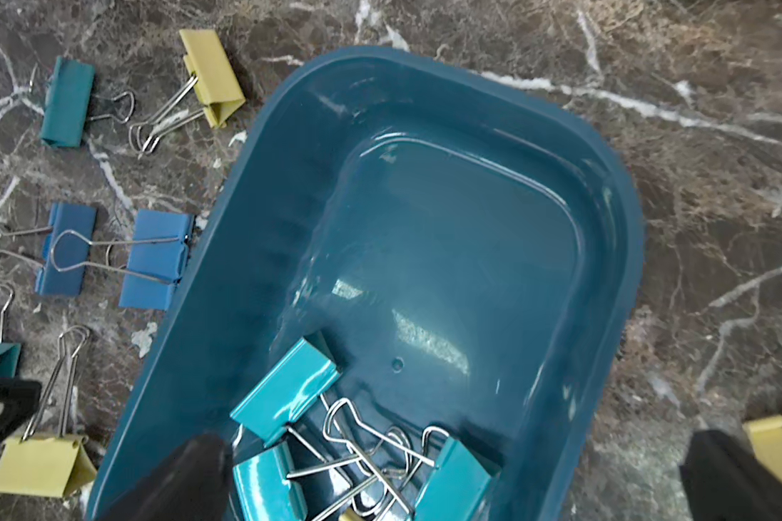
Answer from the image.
Judging from the image, the blue clip at pixel x=305, y=373 is about 48 mm long.
The true width of the blue clip at pixel x=305, y=373 is 25 mm.
The direct distance between the teal binder clip at pixel x=456, y=486 and the blue clip at pixel x=305, y=373 works out to 85 mm.
Between the yellow binder clip at pixel x=43, y=465 and the teal binder clip at pixel x=456, y=486, the object deeper in the scene is the yellow binder clip.
